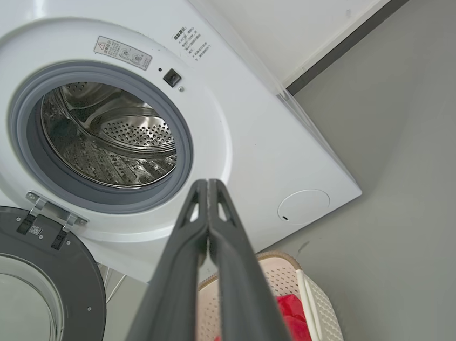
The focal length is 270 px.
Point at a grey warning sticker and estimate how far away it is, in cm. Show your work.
Position in the image: (110, 47)
Edges: (96, 43), (149, 62)
Apparent size = √((149 - 96)² + (62 - 43)²) = 56 px
True size ≈ 8.0 cm
Distance from the camera = focal length · true size / apparent size = 270 · 8.0 / 56 = 38.6 cm
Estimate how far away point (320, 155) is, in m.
0.50
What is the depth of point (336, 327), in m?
0.44
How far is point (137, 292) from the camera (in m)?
1.09
